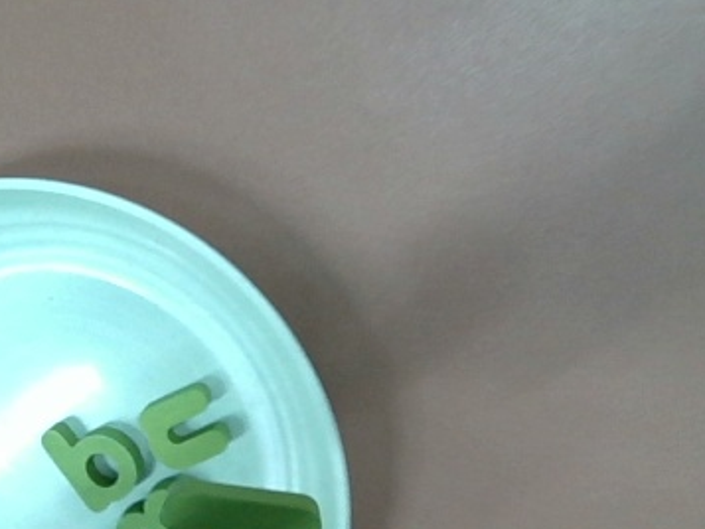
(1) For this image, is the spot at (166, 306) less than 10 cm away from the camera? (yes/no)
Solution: no
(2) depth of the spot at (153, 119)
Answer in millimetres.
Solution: 237 mm, roughly.
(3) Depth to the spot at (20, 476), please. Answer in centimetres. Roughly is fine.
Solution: Around 25 cm.
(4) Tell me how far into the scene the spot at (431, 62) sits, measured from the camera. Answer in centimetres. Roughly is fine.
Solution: That's 23 cm.
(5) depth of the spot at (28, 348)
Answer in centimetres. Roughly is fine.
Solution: About 24 cm.
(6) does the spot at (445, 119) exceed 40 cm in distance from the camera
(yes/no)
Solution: no
